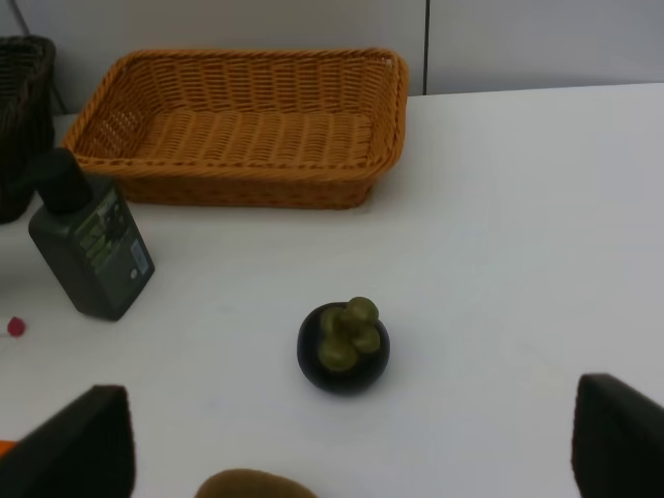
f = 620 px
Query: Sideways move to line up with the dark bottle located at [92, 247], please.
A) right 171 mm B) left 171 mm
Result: B
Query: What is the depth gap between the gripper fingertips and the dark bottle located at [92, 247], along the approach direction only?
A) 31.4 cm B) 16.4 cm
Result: A
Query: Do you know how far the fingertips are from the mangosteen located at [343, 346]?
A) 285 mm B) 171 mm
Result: A
